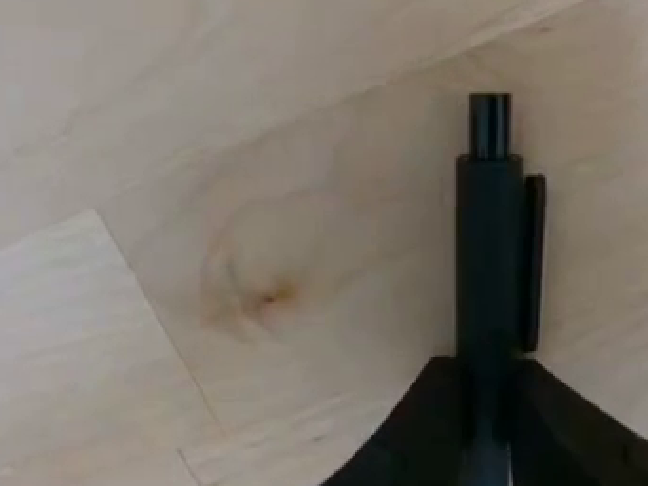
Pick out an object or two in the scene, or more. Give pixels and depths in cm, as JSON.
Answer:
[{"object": "black pen", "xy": [487, 236], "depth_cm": 9.0}]

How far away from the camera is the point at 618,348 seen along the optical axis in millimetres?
97

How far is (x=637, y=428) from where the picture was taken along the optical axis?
101mm

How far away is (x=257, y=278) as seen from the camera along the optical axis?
106mm

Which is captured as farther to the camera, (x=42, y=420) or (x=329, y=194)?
(x=42, y=420)

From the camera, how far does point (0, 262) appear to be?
11.4cm

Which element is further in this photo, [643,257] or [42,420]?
[42,420]

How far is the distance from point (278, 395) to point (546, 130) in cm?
6.5

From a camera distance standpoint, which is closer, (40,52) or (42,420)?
(40,52)

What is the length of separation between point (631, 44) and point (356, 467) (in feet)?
0.227

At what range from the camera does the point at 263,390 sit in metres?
0.112

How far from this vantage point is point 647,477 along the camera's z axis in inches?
2.30

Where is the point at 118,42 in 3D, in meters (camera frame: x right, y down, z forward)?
(-0.030, -0.030, 0.099)

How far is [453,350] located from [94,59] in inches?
2.86

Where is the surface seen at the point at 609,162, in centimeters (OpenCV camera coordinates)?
(4.3, -1.2, 8.9)

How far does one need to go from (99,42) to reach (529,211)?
2.73 inches

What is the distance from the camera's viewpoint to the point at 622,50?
0.277ft

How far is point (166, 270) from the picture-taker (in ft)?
0.356
